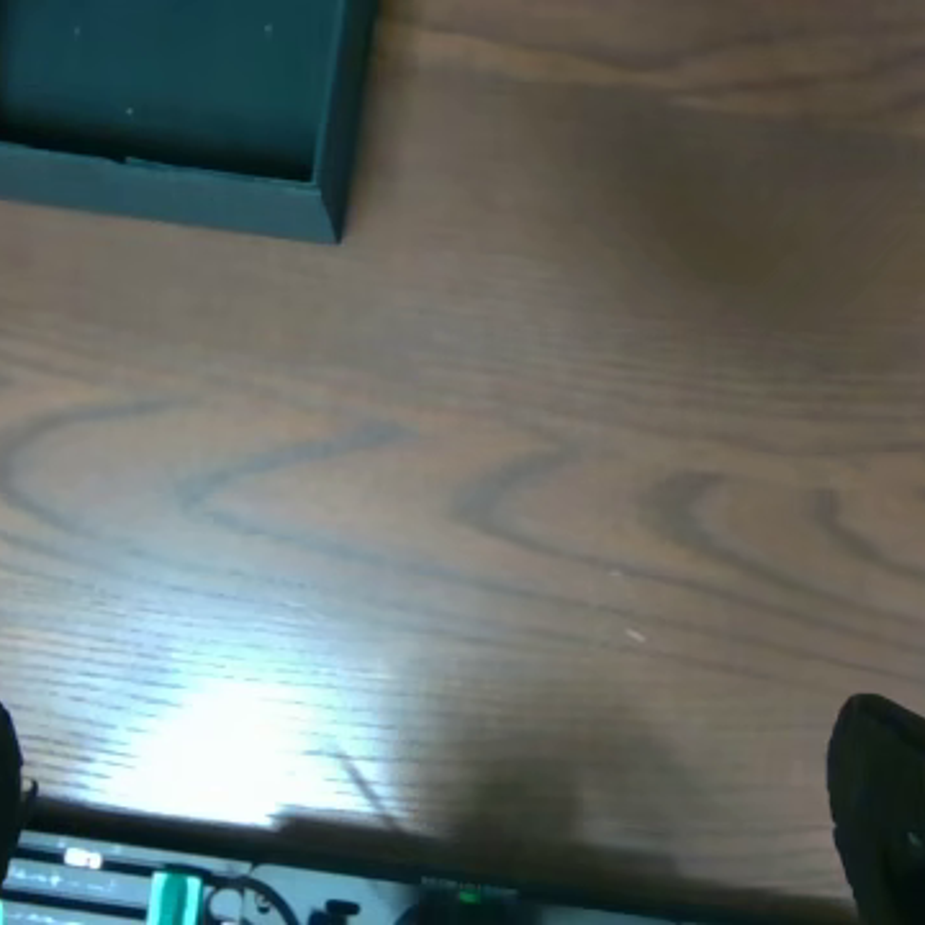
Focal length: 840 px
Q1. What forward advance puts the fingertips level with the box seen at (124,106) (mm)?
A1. 375

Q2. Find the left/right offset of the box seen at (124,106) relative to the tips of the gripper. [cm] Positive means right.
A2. -14.5

